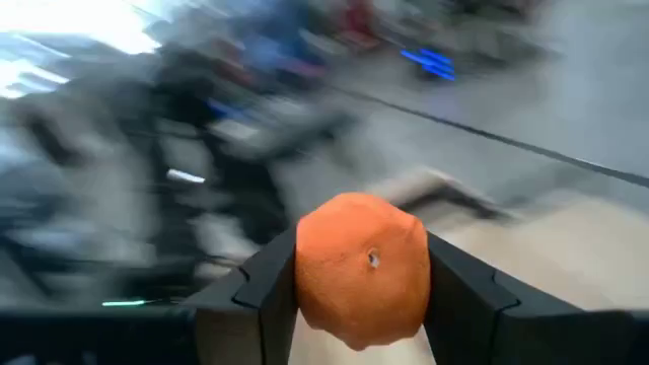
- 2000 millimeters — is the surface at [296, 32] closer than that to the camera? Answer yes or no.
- No
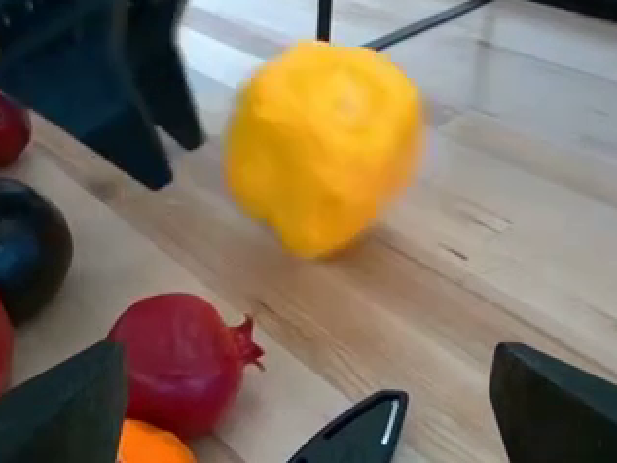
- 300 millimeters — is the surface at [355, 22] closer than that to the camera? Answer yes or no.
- No
